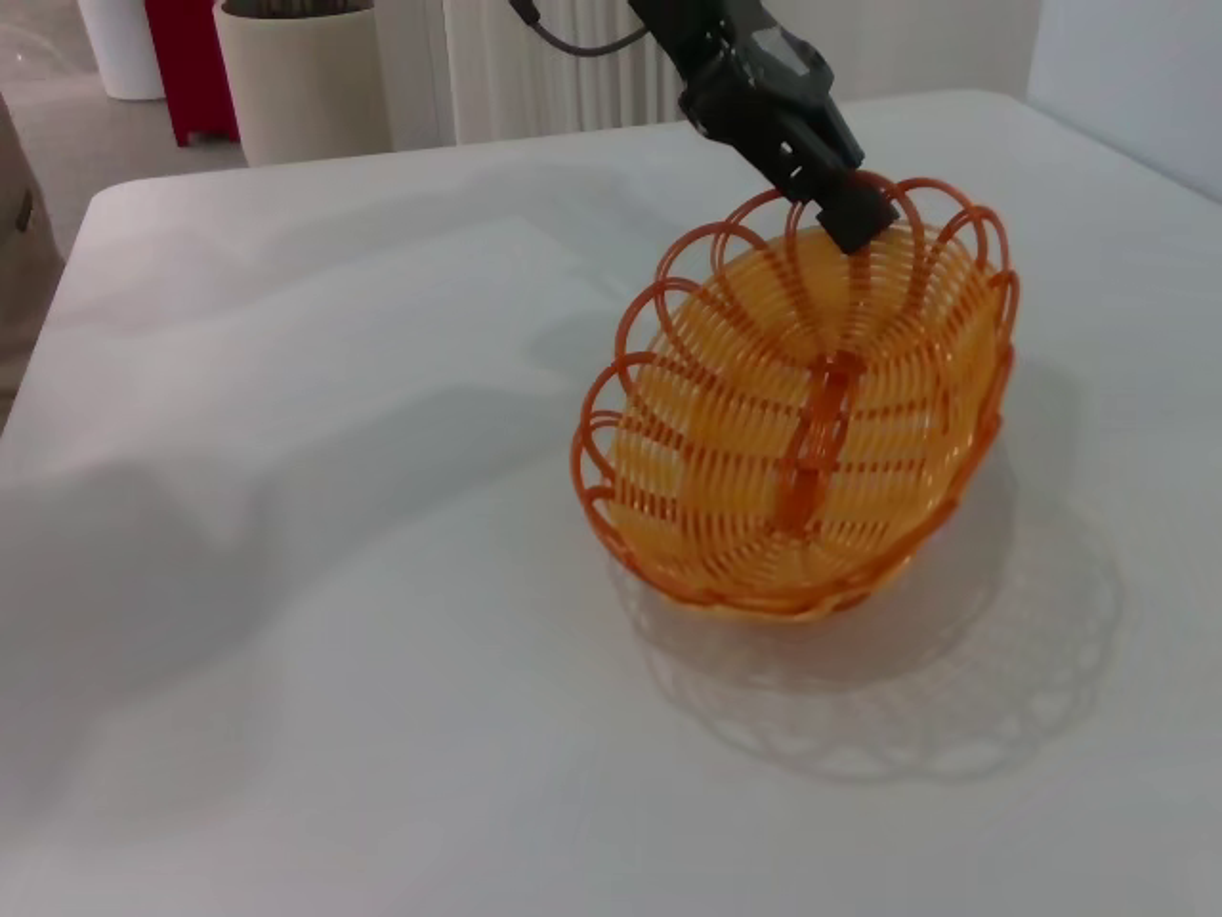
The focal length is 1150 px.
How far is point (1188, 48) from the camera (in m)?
0.627
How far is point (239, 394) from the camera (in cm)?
46.6
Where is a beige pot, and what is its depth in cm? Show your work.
Pixel: (308, 65)
Edge pixels: (230, 85), (380, 66)
Apparent span = sqrt((380 - 230)^2 + (85 - 66)^2) = 151 px
True span: about 24.5 cm
Distance = focal length * true span / apparent span = 1150 * 24.5 / 151 = 186.6 cm
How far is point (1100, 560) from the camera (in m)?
0.357
